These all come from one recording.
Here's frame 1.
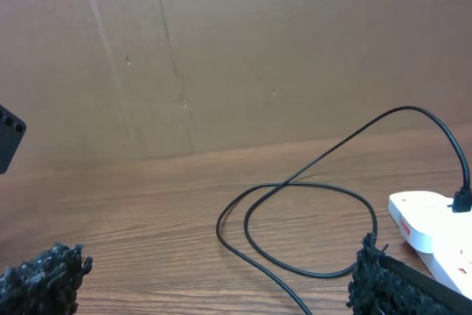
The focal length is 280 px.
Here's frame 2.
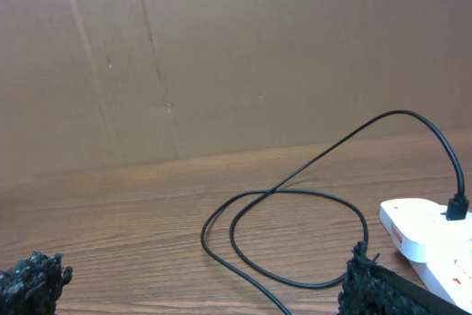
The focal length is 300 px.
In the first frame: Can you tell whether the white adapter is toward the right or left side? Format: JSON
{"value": "right"}
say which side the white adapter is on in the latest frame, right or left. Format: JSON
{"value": "right"}
